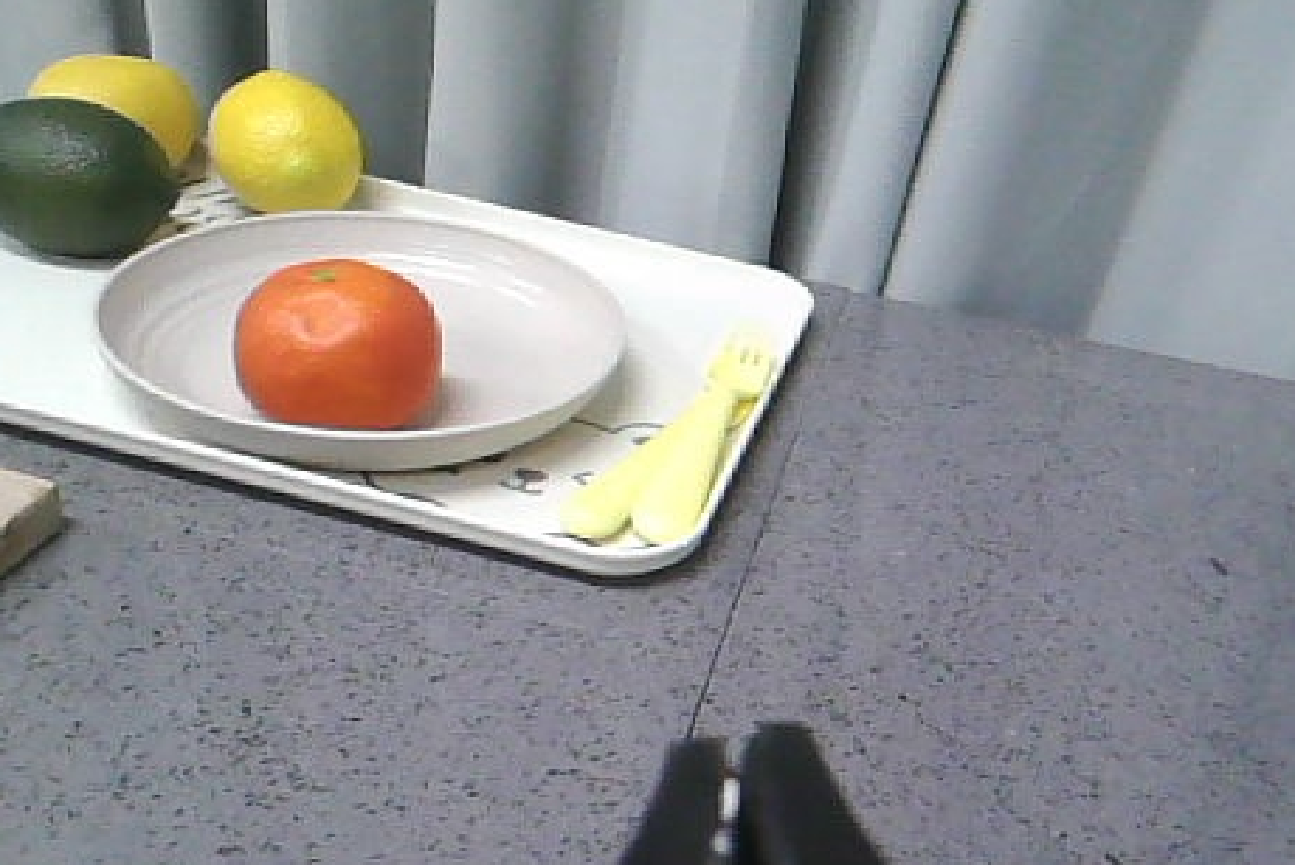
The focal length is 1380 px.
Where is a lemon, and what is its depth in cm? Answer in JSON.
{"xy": [285, 150], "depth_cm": 62.8}
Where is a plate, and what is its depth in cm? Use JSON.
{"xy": [530, 328], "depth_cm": 61.1}
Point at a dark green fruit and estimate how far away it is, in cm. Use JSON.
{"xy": [54, 167], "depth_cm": 56.7}
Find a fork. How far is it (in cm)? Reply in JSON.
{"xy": [668, 505], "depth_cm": 48.5}
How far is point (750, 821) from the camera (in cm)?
9.6
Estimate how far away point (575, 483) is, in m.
0.506
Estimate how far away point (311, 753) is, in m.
0.374
